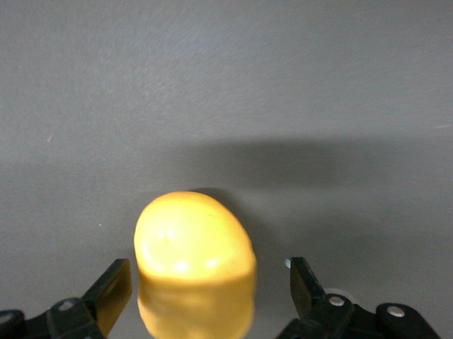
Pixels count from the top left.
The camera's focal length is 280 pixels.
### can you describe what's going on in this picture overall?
a smooth, rounded yellow object sits on a plain grey surface, brightly lit on its upper part and darker lower down. two black gripper fingers with visible screws reach in from the bottom corners, one on each side of it. soft shadows fall across the surface behind it.

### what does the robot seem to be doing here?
getting ready to grasp something yellow

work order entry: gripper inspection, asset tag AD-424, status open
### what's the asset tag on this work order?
AD-424

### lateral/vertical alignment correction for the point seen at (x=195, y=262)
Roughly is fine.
0 in to the left / 1 in up

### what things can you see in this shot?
a rounded yellow object, two black gripper fingers and a grey surface.

